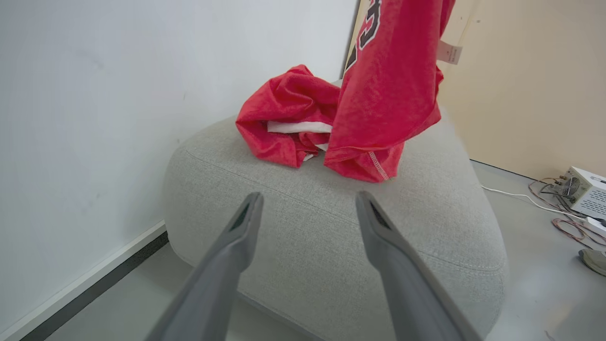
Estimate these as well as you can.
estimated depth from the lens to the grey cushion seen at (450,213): 31.1 centimetres
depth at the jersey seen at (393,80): 21.9 centimetres
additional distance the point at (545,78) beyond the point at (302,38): 21.9 centimetres
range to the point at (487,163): 136.8 centimetres
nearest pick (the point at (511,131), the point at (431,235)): the point at (431,235)
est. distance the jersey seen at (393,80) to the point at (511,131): 149.9 centimetres
